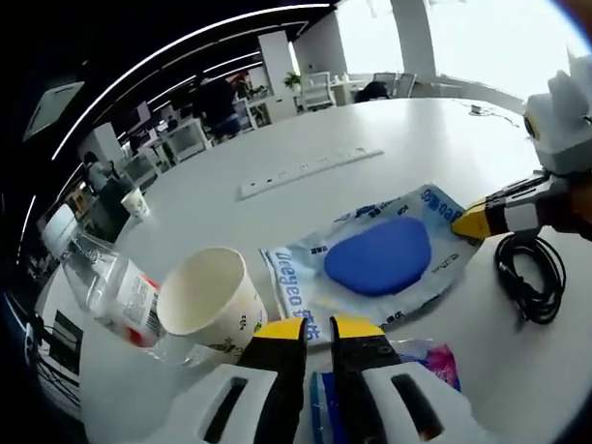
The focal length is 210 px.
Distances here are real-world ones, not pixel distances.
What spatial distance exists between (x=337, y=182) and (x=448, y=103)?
1.006 metres

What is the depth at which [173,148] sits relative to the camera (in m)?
2.045

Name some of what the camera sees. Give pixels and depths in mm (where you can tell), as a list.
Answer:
- paper cup [211, 302]: 149 mm
- small cup [134, 202]
- white table [272, 204]: 320 mm
- white power strip [307, 172]: 372 mm
- coiled black cable [529, 278]

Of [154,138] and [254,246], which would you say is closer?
[254,246]

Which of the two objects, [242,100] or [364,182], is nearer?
[364,182]

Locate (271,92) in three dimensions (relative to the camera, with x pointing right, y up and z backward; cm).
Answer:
(-66.4, 321.4, -433.5)

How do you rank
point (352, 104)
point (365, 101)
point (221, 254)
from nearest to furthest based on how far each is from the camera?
point (221, 254)
point (352, 104)
point (365, 101)

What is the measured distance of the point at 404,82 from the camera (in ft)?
4.584

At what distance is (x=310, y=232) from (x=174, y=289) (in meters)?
0.166

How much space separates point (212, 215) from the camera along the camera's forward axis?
350 mm

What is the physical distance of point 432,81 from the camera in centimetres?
165.9

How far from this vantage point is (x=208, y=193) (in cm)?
42.8

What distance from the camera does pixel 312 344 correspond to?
133 millimetres

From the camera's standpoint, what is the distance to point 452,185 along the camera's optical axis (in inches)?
9.66

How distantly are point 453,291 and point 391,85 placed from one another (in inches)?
98.90

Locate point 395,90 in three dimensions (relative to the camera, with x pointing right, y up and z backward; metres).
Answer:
(1.015, 1.419, -1.660)

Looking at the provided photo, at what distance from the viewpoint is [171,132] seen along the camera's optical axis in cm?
192.1

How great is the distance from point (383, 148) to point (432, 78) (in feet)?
8.314
